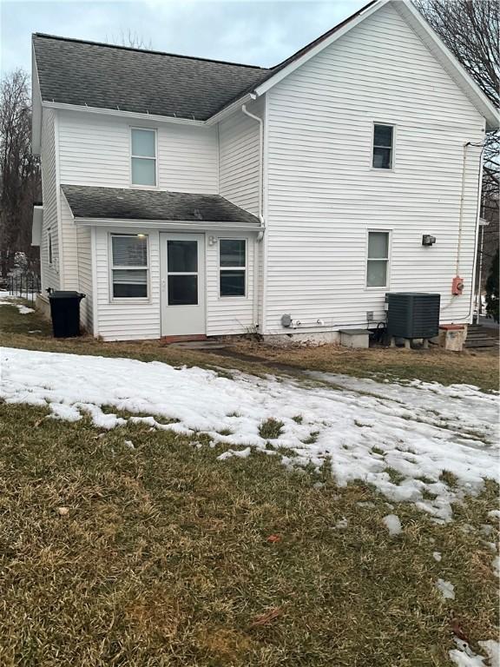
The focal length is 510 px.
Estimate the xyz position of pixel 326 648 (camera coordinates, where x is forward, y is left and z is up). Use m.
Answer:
(2.42, -0.36, -1.49)

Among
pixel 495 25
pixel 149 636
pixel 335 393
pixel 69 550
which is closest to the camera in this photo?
pixel 149 636

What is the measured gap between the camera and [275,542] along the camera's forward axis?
3.18 m

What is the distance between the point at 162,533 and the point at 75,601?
0.70 meters

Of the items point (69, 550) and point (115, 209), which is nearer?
point (69, 550)

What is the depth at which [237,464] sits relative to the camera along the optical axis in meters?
4.14

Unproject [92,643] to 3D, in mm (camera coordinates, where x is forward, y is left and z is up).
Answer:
(2271, 700, -1375)

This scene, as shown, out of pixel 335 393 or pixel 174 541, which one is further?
pixel 335 393

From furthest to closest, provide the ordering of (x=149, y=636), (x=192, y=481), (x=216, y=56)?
(x=216, y=56)
(x=192, y=481)
(x=149, y=636)

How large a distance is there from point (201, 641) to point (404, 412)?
4.61m

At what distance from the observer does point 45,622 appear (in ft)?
7.70

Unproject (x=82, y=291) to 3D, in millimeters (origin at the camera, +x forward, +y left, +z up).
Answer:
(12078, 3947, 994)

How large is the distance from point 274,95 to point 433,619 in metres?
10.6

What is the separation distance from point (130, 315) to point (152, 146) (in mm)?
4593

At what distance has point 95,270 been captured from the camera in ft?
34.4

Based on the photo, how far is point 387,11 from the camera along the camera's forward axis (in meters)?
11.9

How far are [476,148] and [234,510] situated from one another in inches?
523

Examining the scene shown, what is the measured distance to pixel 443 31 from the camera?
22.3 meters

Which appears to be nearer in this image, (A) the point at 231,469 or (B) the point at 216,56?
(A) the point at 231,469

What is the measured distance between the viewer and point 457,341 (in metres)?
13.5

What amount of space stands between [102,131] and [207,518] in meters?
11.1

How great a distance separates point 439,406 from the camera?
7.11 meters

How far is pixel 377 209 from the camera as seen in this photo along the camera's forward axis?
12.6 meters
